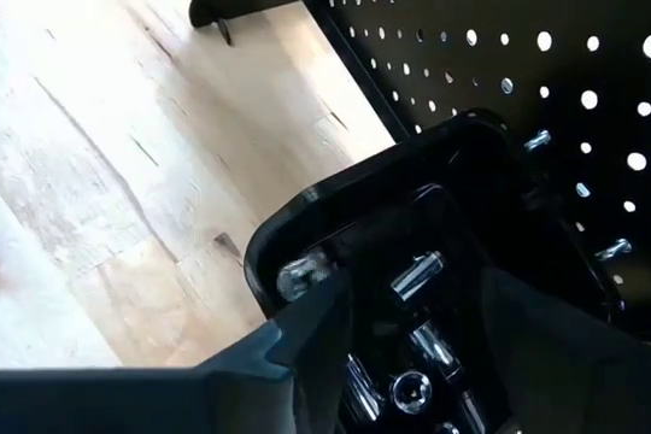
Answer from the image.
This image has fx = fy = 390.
fingers to the small shiny metal cylinder @ (427, 267) forward along the gripper's pointing direction (cm): 6
finger-to-silver bar @ (365, 402) gap (cm): 6
the small shiny metal cylinder @ (427, 267) left/right from fingers (cm; positive means left): -1
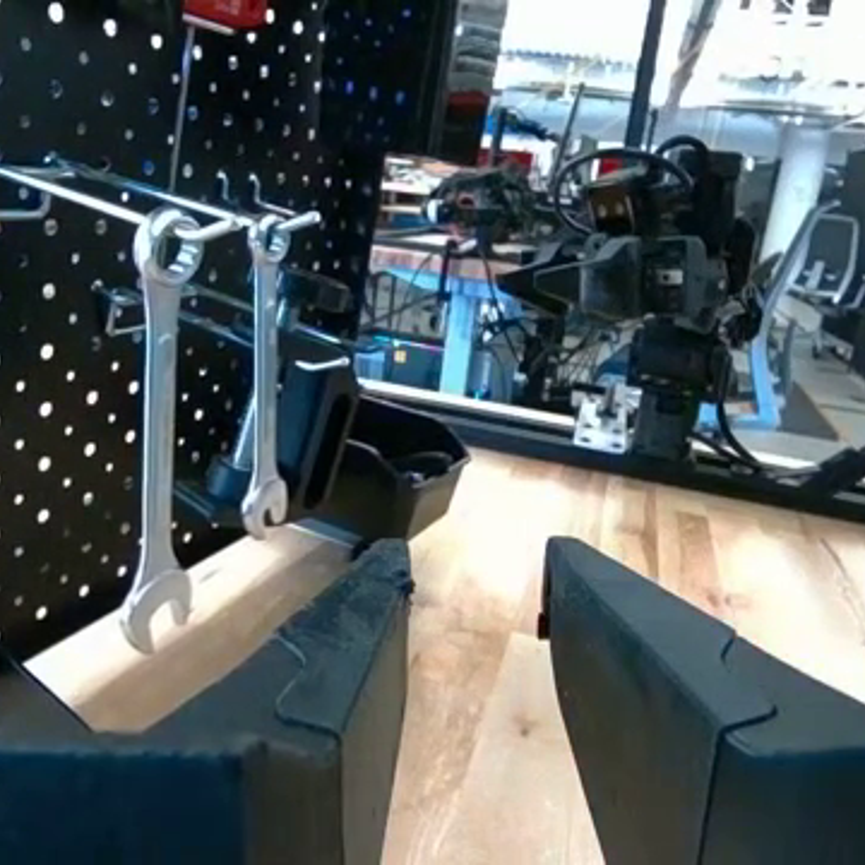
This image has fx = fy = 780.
fingers to the wrench @ (263, 508) forward along the gripper's pointing direction (cm): 17
the wrench @ (263, 508) left/right from fingers (cm; count left as positive): 7
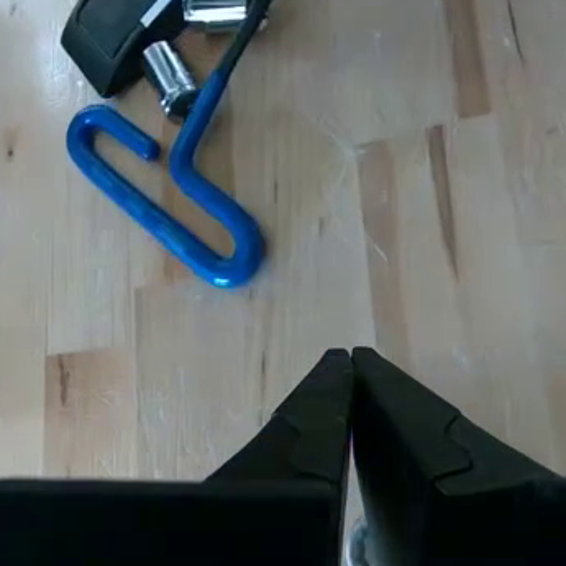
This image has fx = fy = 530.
fingers to the blue T-handle hex key @ (230, 269) forward along the gripper's pointing direction (cm): 7
the blue T-handle hex key @ (230, 269) left/right from fingers (cm; use signs: + is left): 4
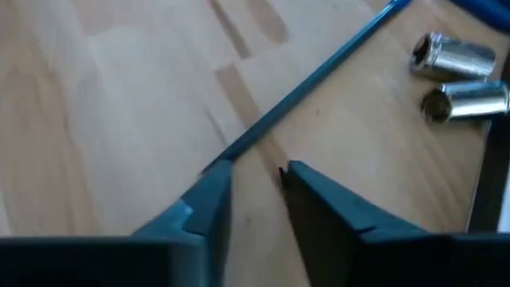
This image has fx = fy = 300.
fingers to the hex key @ (279, 110) forward along the gripper's pointing direction (cm): 2
